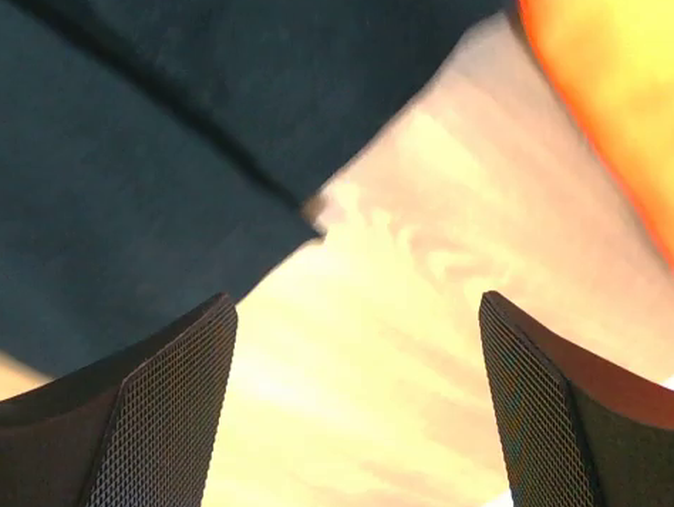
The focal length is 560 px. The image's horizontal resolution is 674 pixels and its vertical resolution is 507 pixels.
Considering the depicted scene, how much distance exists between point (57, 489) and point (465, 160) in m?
0.175

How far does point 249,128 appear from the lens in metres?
0.199

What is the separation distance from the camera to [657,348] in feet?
0.904

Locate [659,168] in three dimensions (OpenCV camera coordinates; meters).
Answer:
(0.117, -0.031, 0.195)

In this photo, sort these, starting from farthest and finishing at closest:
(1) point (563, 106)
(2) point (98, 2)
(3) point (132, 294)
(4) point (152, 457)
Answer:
(3) point (132, 294) → (1) point (563, 106) → (2) point (98, 2) → (4) point (152, 457)

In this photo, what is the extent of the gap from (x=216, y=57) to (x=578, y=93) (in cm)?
12.1

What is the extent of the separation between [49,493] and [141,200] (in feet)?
0.506

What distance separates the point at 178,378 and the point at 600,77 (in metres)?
0.155

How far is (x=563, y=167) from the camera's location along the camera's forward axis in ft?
0.707

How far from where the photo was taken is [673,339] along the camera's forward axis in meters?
0.273

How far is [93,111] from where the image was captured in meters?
0.193

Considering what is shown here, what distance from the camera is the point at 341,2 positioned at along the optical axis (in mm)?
177

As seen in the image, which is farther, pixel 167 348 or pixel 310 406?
pixel 310 406

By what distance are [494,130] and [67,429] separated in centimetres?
17.5

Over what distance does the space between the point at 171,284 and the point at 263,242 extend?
43 mm

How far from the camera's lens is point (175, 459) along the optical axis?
4.37 inches

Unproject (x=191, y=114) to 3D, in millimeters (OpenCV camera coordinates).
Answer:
(-50, -48, 195)

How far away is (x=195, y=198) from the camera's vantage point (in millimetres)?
213

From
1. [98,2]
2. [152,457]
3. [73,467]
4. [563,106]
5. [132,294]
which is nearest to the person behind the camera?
[73,467]

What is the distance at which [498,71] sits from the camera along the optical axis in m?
0.193

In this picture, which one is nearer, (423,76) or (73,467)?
(73,467)

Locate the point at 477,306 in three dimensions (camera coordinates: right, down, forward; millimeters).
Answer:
(64, 24, 253)

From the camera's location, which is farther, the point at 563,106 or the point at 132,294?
the point at 132,294
